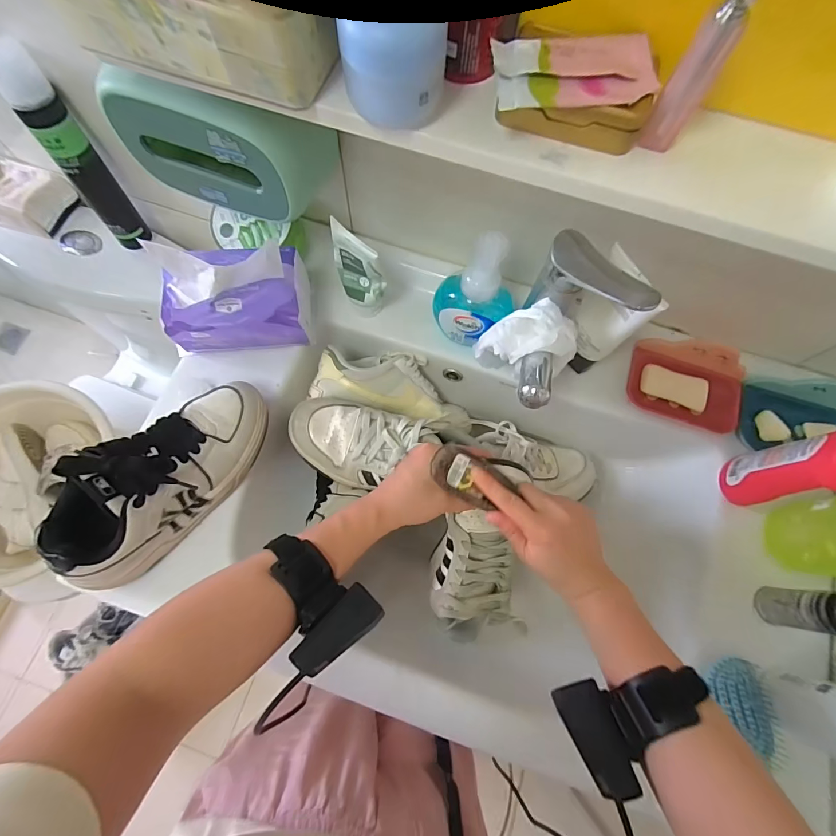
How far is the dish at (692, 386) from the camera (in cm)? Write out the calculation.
Edge pixels: (626, 386), (742, 386)
Actual size parallel to the image plane ≈ 13.8 cm
Apparent size = 742 − 626 = 116 px
Focal length ≈ 410 px
Distance from the camera = focal length × actual size / apparent size = 410 × 13.8 / 116 = 48.8 cm
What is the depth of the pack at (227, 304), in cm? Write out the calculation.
Edge pixels: (161, 299), (311, 300)
Actual size parallel to the image plane ≈ 17.1 cm
Apparent size = √((311 − 161)² + (300 − 299)²) = 150 px
Distance from the camera = focal length × actual size / apparent size = 410 × 17.1 / 150 = 46.7 cm
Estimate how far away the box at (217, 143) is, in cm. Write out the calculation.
Edge pixels: (96, 94), (337, 166)
Actual size parallel to the image plane ≈ 23.6 cm
Apparent size = √((337 − 96)² + (166 − 94)²) = 252 px
Distance from the camera = focal length × actual size / apparent size = 410 × 23.6 / 252 = 38.4 cm
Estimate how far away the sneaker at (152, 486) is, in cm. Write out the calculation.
Edge pixels: (36, 543), (263, 441)
Actual size parallel to the image plane ≈ 24.7 cm
Apparent size = √((263 − 36)² + (543 − 441)²) = 249 px
Distance from the camera = focal length × actual size / apparent size = 410 × 24.7 / 249 = 40.7 cm
